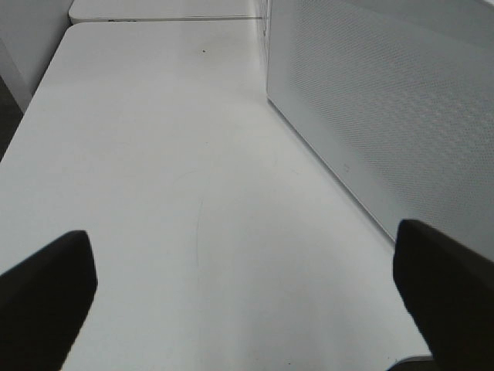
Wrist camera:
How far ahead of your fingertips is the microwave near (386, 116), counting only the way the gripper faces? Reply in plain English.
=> Moving straight along its axis, the tool tip reaches the level of the microwave near (386, 116) after 231 millimetres.
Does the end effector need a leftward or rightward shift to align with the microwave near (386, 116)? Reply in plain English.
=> To bring the tool in line with the microwave near (386, 116), nudge it right.
